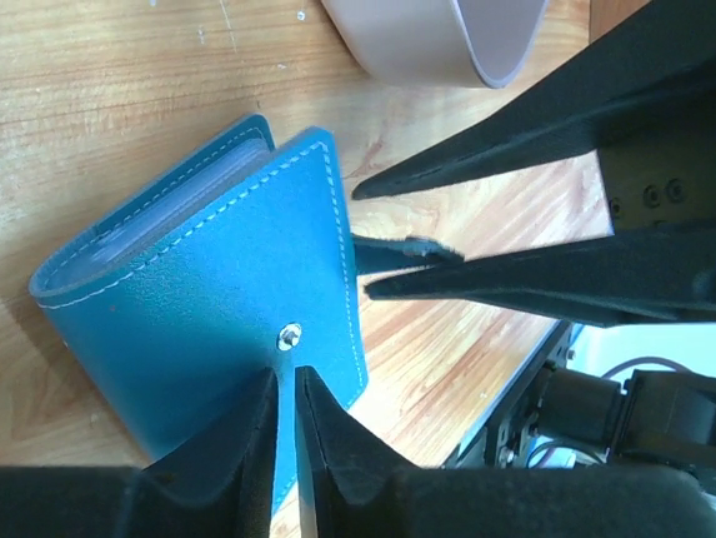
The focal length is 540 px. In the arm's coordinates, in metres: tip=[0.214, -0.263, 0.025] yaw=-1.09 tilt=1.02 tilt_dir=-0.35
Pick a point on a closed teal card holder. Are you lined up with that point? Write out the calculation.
Closed teal card holder: pixel (208, 288)
Where the gripper would land, going straight down: (227, 354)
Gap right in the image ≈ -0.028 m
Gap up in the image ≈ 0.029 m
Image right, in the arm's axes = (cos(yaw), sin(yaw)) = (cos(-1.09), sin(-1.09)) = (0.462, -0.887)
Image up, in the arm's axes = (-sin(yaw), cos(yaw)) = (0.887, 0.462)
Move = gap right × image right + gap up × image up = -0.028 × (0.462, -0.887) + 0.029 × (0.887, 0.462) = (0.013, 0.038) m
New position = tip + move = (0.214, -0.263) + (0.013, 0.038) = (0.227, -0.225) m
Length of the move = √(0.013² + 0.038²) = 0.040 m
Lined up (within 0.02 m)? 0.040 ≥ 0.02, so no
